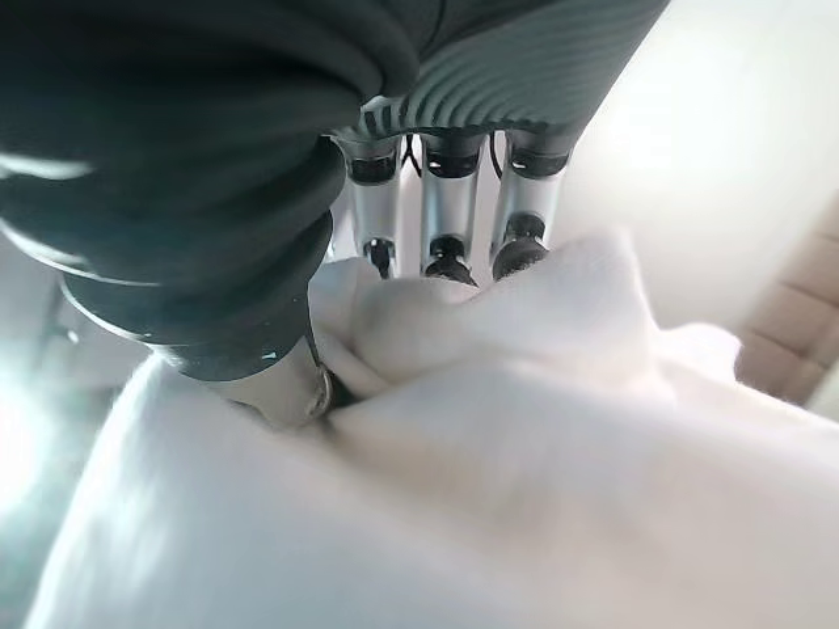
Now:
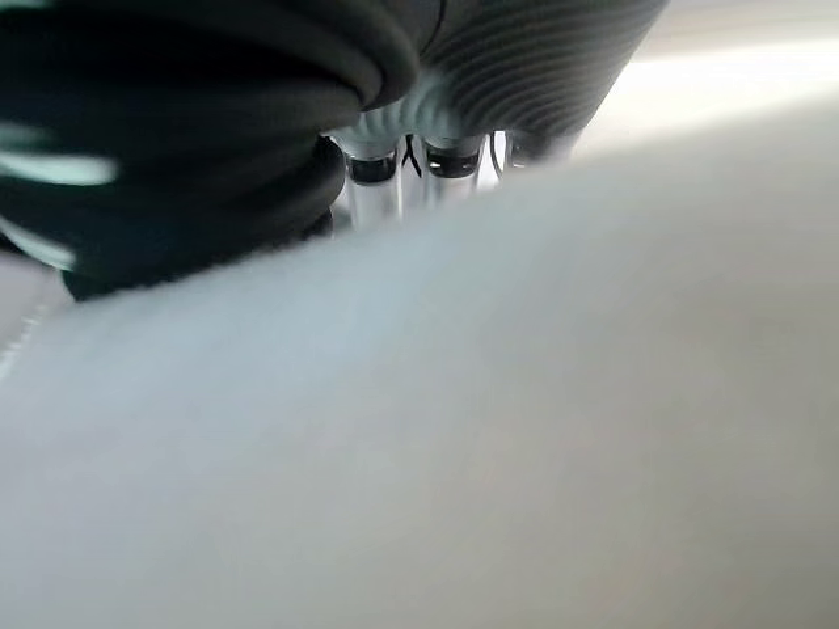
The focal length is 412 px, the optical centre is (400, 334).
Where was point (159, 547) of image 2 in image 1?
out of view
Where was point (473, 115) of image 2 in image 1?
on the gripper
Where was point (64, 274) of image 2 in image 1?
on the gripper
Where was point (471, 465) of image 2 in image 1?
out of view
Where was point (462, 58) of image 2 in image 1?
on the gripper
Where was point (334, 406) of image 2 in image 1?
out of view
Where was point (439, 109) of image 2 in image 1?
on the gripper
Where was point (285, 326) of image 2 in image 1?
out of view
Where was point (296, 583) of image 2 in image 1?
out of view
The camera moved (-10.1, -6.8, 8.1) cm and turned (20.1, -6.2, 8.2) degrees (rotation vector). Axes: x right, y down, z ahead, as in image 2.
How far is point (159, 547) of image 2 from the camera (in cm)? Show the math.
Match in image 1: out of view, so can't triangulate
Estimated depth: about 5.2 cm
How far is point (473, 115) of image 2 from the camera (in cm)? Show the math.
Match in image 1: it moves with the camera, so can't triangulate
Estimated depth: about 7.1 cm
